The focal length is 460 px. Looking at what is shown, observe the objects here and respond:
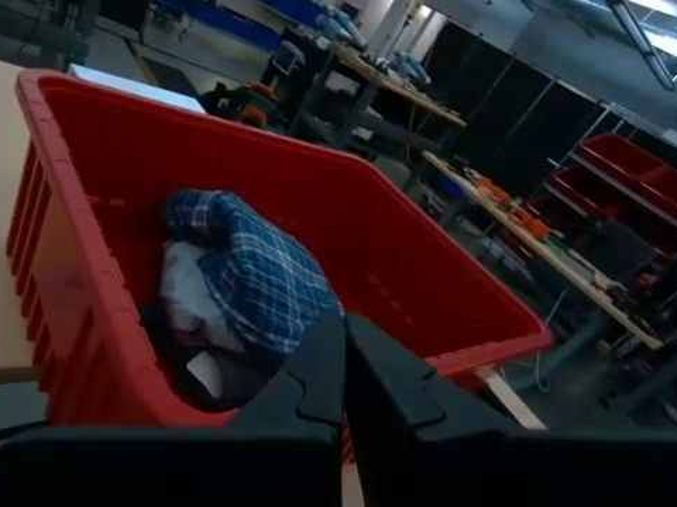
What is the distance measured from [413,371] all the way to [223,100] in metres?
3.296

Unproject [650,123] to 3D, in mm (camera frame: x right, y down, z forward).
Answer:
(2733, -1146, 4198)

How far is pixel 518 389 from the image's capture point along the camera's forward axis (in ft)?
9.565

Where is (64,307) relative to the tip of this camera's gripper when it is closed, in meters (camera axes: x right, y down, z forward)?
(-0.221, 0.023, 0.237)

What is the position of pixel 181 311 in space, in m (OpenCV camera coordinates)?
(-0.159, 0.059, 0.449)

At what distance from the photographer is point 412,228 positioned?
0.751 metres

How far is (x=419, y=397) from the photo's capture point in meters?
0.067

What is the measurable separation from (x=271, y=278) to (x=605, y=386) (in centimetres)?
406.8

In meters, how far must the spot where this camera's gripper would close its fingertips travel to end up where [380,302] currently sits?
0.677

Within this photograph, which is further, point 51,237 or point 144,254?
point 144,254

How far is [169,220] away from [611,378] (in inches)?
170.75

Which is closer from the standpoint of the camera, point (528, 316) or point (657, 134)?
point (528, 316)

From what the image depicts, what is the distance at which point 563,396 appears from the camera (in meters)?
3.189

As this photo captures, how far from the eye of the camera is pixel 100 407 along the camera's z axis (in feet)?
0.973

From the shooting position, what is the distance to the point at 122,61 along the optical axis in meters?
3.910

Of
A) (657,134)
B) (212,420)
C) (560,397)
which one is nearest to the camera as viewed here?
(212,420)

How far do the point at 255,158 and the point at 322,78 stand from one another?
348.1 centimetres

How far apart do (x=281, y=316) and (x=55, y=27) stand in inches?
93.88

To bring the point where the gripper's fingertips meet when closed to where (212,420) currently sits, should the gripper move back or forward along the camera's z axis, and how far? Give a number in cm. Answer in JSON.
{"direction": "forward", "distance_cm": 12.4}

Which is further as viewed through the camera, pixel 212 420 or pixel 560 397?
pixel 560 397

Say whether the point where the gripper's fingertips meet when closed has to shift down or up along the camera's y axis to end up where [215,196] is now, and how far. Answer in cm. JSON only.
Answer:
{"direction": "up", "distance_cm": 8.6}

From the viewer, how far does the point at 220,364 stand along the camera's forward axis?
0.463 meters

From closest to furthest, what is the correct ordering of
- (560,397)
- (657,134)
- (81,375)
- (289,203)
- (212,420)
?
(212,420) < (81,375) < (289,203) < (560,397) < (657,134)

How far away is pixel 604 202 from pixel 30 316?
463.0 centimetres

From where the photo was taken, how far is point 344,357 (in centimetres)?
8.3

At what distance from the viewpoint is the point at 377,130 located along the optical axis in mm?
3856

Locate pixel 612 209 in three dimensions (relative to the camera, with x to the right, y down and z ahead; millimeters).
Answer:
(2346, -381, 4083)
